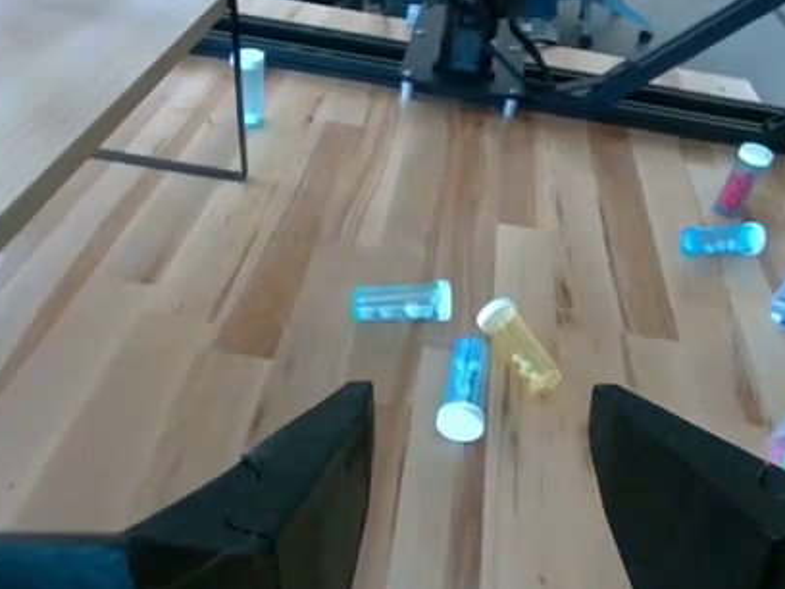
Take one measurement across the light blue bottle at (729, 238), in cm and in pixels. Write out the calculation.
Real span ~ 6.8 cm
Opposite edges: (682, 238), (764, 238)
Span in the image = 764 - 682 = 82 px
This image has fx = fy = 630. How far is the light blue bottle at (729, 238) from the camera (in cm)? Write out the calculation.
Depth = focal length * real span / span in the image = 630 * 6.8 / 82 = 52.2 cm
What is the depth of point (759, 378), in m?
0.419
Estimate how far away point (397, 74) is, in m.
0.637
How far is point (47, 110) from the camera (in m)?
0.273
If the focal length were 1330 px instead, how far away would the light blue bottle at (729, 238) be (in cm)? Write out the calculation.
Depth = focal length * real span / span in the image = 1330 * 6.8 / 82 = 110.3 cm
